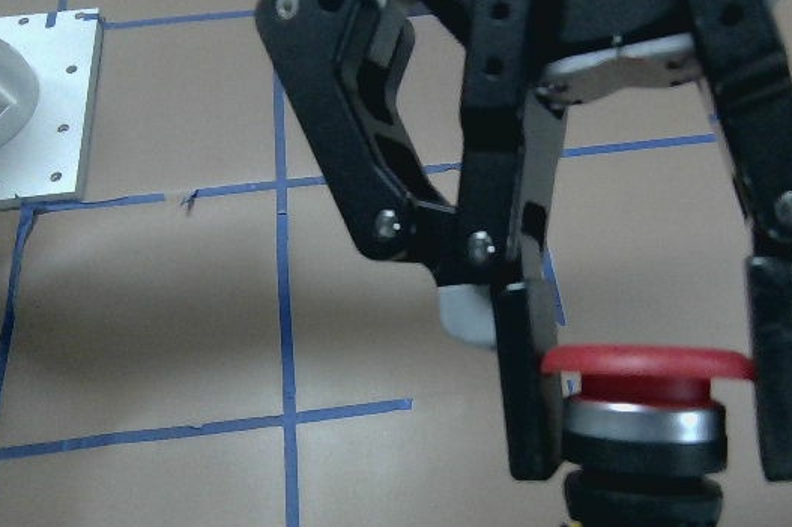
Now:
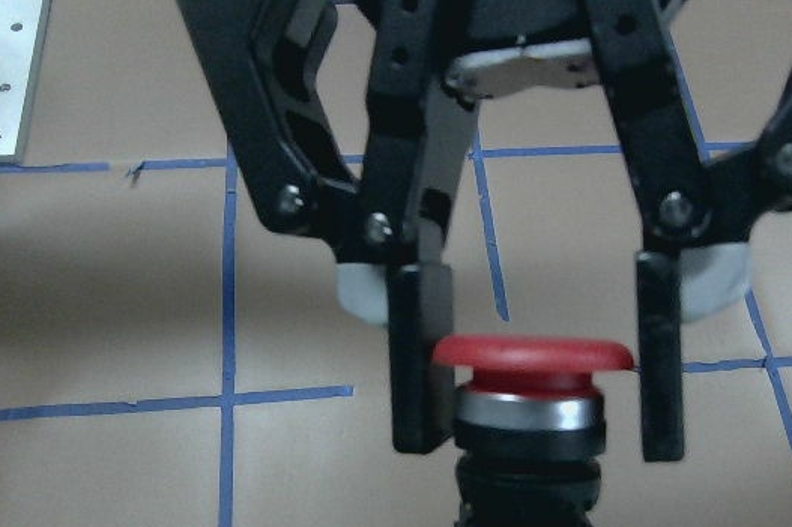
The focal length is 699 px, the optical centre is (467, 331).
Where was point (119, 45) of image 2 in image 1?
[168, 79]
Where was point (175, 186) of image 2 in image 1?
[228, 212]
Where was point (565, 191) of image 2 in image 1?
[616, 190]
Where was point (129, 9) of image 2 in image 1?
[176, 43]
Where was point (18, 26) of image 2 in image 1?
[73, 68]
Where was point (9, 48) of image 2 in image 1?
[65, 90]
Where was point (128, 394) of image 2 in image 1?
[193, 417]
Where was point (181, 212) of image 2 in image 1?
[235, 236]
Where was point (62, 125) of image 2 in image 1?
[118, 160]
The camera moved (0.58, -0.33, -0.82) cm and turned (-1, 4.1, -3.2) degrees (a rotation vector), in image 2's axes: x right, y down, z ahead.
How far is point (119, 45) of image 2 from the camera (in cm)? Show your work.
Same point in image 1: (168, 79)
Lens distortion: small
Corrected for the turn = (168, 79) rotated by (1, -4.1, 3.2) degrees = (120, 38)
Shift in y = 38 − 45 = -7 px, too small to triangulate
Estimated depth ≈ 71.5 cm
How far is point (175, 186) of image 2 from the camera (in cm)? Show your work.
Same point in image 1: (228, 212)
Lens distortion: small
Corrected for the turn = (228, 212) rotated by (1, -4.1, 3.2) degrees = (177, 181)
Shift in y = 181 − 186 = -5 px, too small to triangulate
Estimated depth ≈ 65.2 cm
